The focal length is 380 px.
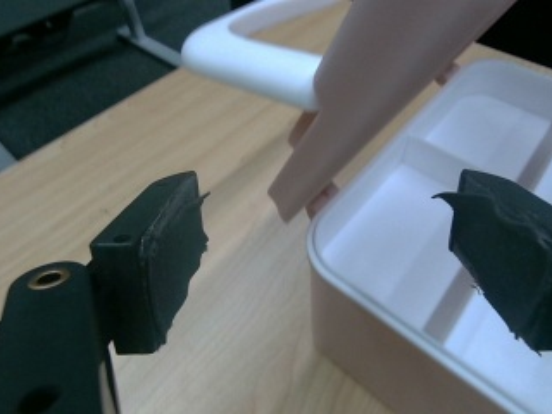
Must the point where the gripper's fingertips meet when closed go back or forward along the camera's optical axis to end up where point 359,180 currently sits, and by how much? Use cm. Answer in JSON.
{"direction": "forward", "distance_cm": 10.0}

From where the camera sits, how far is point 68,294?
0.215ft

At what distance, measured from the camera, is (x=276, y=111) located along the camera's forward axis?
1.450 feet

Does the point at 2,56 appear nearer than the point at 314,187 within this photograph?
No

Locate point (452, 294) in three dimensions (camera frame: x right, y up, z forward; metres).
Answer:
(0.090, -0.044, 0.183)

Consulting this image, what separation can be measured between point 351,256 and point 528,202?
0.400 ft

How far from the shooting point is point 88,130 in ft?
1.440

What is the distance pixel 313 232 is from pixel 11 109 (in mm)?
1804

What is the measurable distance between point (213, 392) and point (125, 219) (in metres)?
0.216

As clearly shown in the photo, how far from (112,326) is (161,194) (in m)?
0.031

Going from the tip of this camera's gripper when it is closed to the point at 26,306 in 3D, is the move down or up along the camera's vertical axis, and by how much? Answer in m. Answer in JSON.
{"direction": "down", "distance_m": 0.021}

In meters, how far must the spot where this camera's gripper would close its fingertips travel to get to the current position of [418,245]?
0.119

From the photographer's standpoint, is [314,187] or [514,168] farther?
[514,168]

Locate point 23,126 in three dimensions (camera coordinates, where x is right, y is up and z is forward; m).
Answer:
(-0.967, 0.308, 1.500)

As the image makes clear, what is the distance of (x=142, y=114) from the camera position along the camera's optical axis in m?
0.451

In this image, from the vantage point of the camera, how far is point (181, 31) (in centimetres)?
194.2

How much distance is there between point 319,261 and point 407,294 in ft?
0.172

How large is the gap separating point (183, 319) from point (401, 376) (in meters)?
0.170

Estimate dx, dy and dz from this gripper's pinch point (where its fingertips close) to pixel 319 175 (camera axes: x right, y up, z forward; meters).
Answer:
(0.010, 0.011, 0.078)

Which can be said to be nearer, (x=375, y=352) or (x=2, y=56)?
(x=375, y=352)

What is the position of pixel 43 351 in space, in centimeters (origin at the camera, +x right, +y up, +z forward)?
(-3.3, -2.0, 5.5)

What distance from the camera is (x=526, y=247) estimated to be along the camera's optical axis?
0.243 feet

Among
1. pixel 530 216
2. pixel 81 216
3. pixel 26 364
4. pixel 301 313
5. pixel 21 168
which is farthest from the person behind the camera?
pixel 21 168

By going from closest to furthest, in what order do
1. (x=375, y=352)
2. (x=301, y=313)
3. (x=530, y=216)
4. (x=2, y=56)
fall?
(x=530, y=216)
(x=375, y=352)
(x=301, y=313)
(x=2, y=56)

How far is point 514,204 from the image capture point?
0.270 feet

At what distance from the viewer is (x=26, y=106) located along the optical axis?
1.578m

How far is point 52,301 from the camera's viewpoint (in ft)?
0.210
